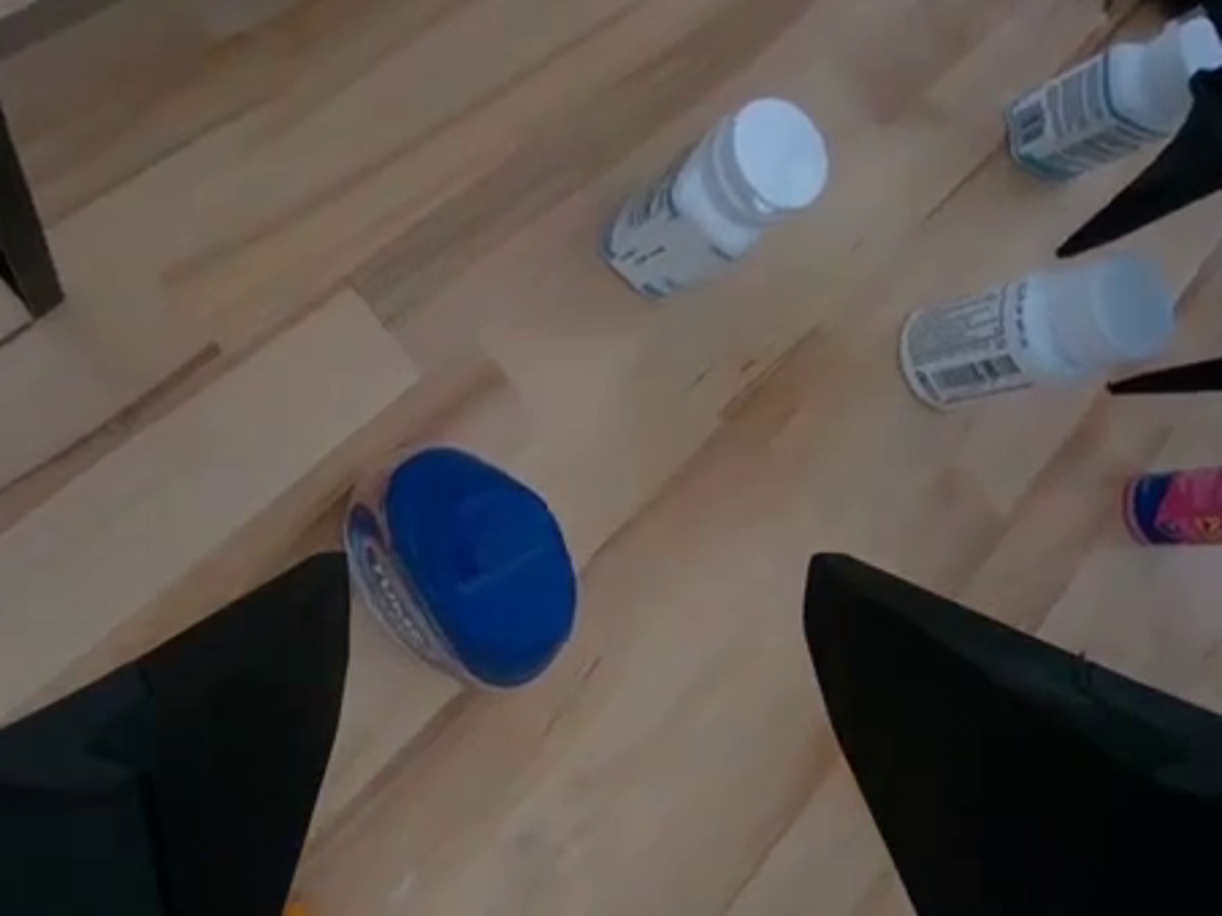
The range from the camera to the white-capped white bottle located at (x=754, y=174) is 11.2 inches.
A grasp on the white-capped white bottle located at (x=754, y=174) requires a jaw opening of about 1.5 inches.
The actual length of the white-capped white bottle located at (x=754, y=174) is close to 3.5 inches.
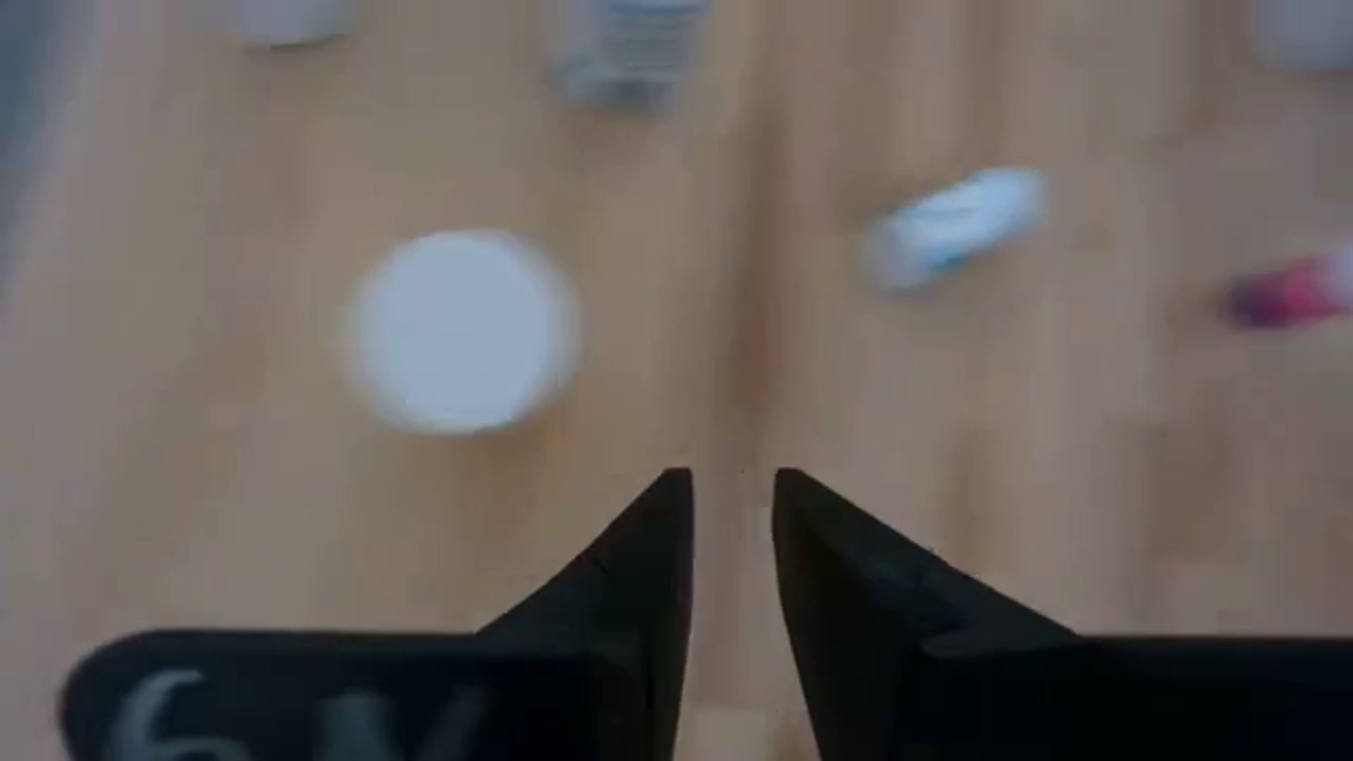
The range from the camera to the white cap located at (x=975, y=214) is 13.8 inches.
A grasp on the white cap located at (x=975, y=214) requires a jaw opening of about 1.5 inches.
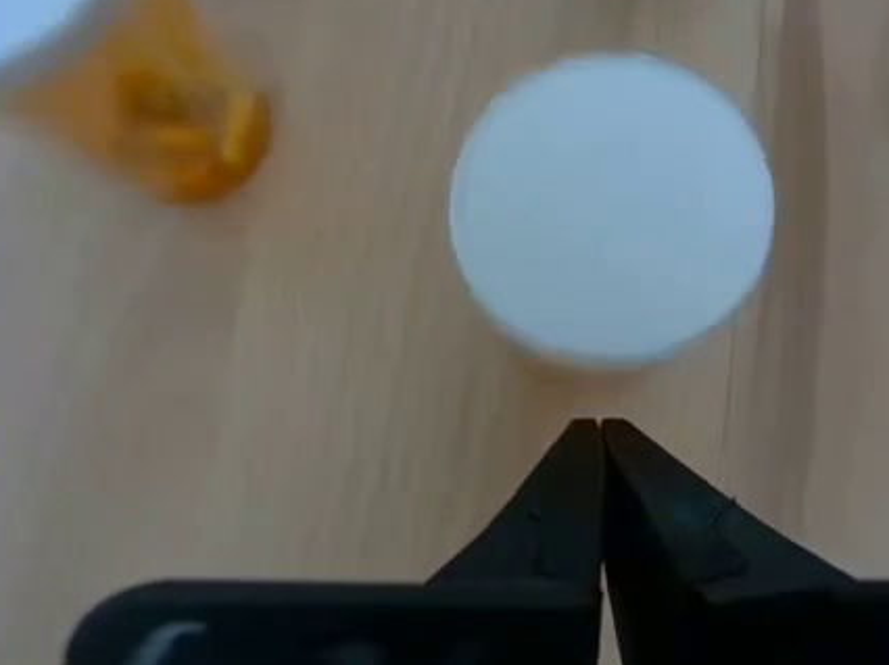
The range from the camera to the white cap located at (x=612, y=180) is 3.6 inches.
